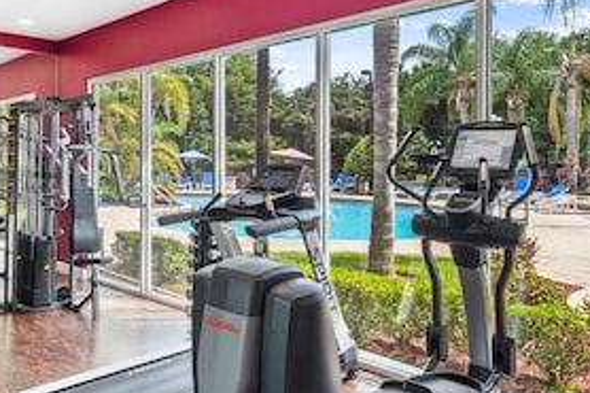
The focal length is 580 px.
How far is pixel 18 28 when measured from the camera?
20.8 ft

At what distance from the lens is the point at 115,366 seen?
11.5 ft

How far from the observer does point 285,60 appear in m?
4.62

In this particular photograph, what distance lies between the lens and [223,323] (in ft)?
5.64

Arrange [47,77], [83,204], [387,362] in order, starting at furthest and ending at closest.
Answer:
[47,77]
[83,204]
[387,362]

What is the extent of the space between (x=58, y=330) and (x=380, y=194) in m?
2.86

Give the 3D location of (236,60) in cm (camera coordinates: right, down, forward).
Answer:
(-54, -121, 502)

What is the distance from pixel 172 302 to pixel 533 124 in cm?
377

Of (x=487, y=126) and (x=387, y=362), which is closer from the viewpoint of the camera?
(x=487, y=126)

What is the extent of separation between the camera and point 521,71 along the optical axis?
3.43 metres

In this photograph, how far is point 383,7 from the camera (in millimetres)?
3819

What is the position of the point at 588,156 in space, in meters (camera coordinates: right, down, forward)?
(1.53, -0.23, 3.25)

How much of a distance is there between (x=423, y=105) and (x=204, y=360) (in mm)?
2668

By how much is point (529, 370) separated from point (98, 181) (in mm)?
4800

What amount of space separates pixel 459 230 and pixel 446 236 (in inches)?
2.9

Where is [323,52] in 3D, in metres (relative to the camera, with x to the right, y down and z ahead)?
(0.19, -1.07, 4.25)

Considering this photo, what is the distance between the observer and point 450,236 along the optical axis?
2922 millimetres

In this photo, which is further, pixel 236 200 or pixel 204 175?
pixel 204 175

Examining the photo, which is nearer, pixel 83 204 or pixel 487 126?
pixel 487 126

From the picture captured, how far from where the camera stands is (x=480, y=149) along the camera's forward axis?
2904 mm

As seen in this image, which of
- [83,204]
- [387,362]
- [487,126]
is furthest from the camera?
[83,204]

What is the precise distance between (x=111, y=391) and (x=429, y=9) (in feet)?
9.72

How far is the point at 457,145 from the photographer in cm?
299
